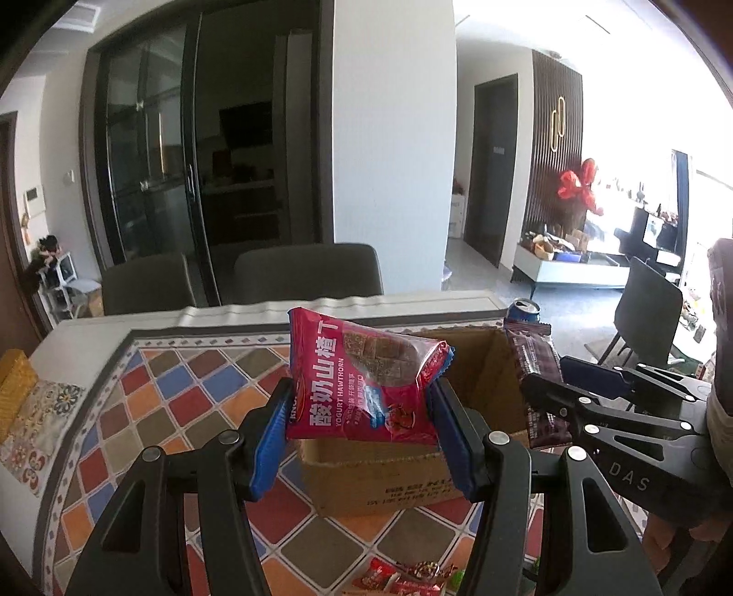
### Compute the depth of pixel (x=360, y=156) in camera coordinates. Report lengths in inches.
Pixel (x=360, y=156) sits about 45.1 inches away.

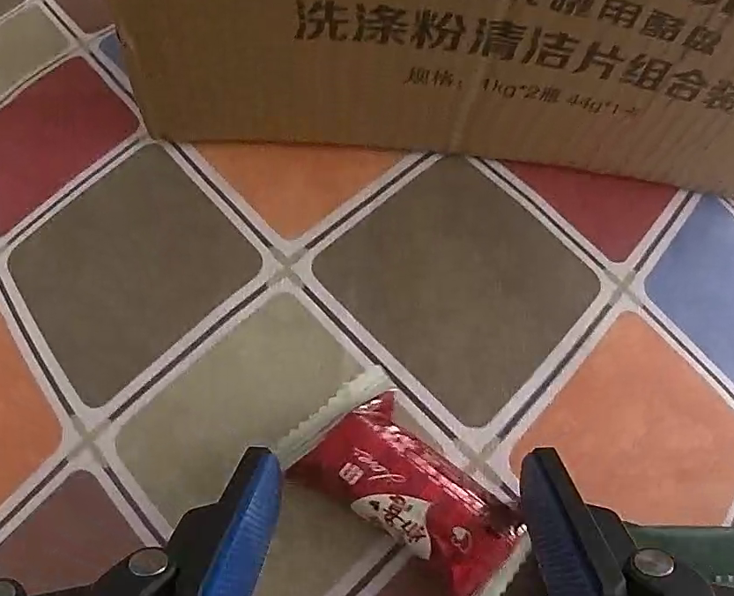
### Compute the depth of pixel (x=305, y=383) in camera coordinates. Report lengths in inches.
Pixel (x=305, y=383) sits about 5.5 inches away.

